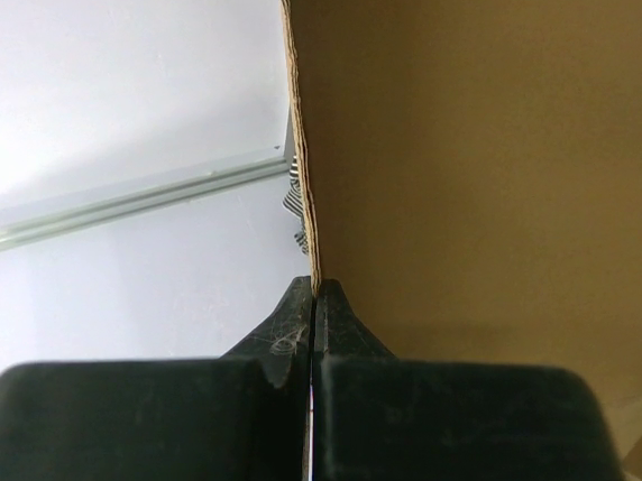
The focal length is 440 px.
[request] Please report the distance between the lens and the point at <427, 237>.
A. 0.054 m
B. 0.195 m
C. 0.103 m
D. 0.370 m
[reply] B.
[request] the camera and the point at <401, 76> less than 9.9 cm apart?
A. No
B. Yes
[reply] A.
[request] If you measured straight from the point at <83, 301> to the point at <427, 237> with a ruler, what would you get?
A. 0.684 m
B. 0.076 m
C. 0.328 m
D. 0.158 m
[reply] A.
